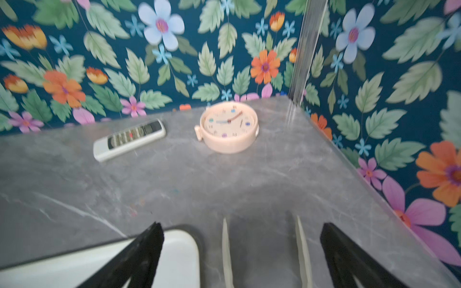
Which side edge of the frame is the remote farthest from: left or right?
Right
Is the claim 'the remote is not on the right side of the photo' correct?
Yes
